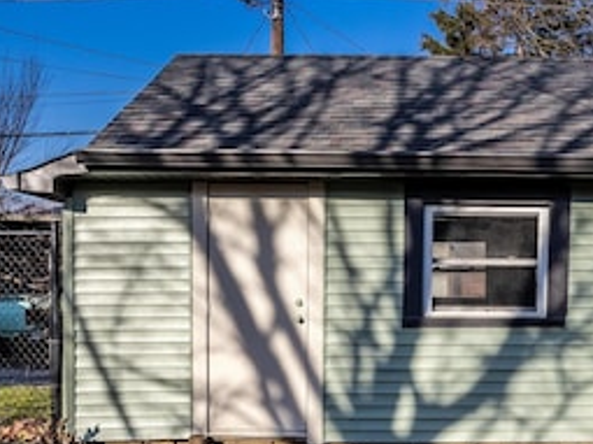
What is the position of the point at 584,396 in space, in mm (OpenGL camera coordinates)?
(2395, -1450, -5963)

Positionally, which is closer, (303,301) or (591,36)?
(303,301)

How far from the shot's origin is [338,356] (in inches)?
247

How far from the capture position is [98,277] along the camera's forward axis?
257 inches

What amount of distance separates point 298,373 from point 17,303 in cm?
977

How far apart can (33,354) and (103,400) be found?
23.5 feet

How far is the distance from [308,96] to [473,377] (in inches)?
124

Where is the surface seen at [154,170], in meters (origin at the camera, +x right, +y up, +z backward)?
(-1.05, 0.37, -6.14)

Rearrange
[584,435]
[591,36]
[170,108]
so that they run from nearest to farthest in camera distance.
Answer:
[584,435] → [170,108] → [591,36]

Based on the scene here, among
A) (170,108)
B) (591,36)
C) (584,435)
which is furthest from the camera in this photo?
(591,36)

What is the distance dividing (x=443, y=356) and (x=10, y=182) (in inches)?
160

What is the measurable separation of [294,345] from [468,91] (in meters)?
3.12

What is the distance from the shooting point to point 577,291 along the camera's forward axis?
599 cm

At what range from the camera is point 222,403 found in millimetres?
6419

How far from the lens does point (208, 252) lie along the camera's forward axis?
6.42 m

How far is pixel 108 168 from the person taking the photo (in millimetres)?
6174

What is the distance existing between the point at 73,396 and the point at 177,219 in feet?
5.62

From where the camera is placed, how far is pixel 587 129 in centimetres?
625

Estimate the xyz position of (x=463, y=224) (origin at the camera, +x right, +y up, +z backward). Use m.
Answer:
(1.39, -0.02, -6.18)

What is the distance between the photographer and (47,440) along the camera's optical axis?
6616 millimetres

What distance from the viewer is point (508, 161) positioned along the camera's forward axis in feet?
18.8

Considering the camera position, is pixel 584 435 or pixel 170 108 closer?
pixel 584 435
